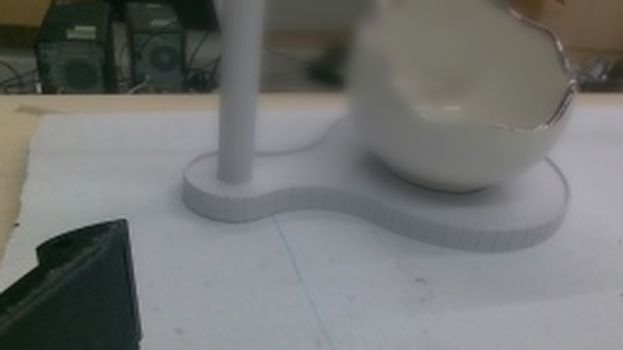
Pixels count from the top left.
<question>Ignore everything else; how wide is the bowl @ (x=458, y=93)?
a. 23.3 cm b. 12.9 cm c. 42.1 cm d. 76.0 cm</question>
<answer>b.</answer>
